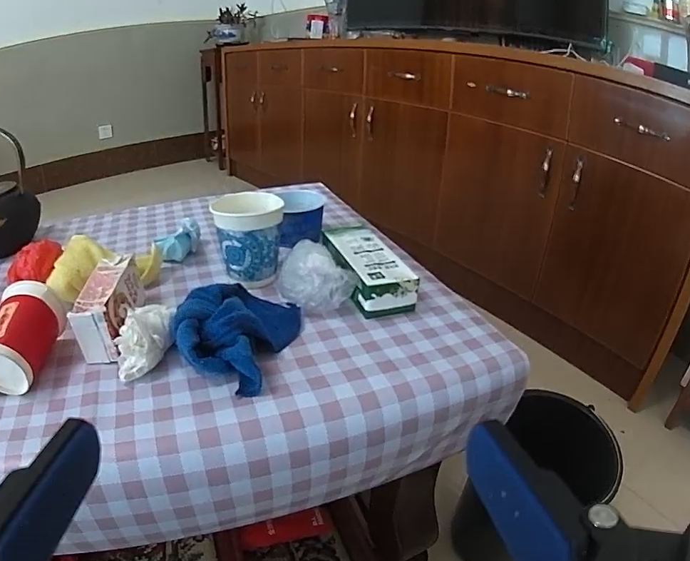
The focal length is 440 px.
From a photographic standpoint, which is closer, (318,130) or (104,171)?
(318,130)

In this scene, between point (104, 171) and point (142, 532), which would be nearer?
point (142, 532)

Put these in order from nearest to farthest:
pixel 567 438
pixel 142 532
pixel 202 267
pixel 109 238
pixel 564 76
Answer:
pixel 142 532 → pixel 202 267 → pixel 109 238 → pixel 567 438 → pixel 564 76

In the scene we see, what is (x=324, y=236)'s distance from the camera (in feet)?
1.563

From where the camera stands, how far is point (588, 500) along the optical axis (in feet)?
1.792

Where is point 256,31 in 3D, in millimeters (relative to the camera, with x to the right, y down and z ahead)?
(-512, -1624, 2458)

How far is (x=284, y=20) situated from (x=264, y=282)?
93.54 inches

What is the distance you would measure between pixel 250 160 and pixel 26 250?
1953 mm

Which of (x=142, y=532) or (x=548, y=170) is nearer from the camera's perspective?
(x=142, y=532)

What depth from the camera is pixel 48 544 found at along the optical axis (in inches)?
2.58

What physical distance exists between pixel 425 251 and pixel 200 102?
2033 mm

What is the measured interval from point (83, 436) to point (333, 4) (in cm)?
218.6

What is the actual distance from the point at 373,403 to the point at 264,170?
1980 mm

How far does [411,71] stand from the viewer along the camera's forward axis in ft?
4.095

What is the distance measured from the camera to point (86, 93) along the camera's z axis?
2.149 meters

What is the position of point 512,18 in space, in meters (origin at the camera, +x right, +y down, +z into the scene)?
(0.579, -0.847, 1.171)

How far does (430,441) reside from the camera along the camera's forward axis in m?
0.339

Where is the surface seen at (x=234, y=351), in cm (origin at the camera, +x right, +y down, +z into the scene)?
(-8.0, 5.2, 30.8)

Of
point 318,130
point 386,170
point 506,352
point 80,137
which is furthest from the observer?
point 80,137

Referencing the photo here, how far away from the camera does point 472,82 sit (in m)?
1.097

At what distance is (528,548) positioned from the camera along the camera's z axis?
7.4 cm

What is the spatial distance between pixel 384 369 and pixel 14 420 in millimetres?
296

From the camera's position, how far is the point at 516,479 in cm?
8.4
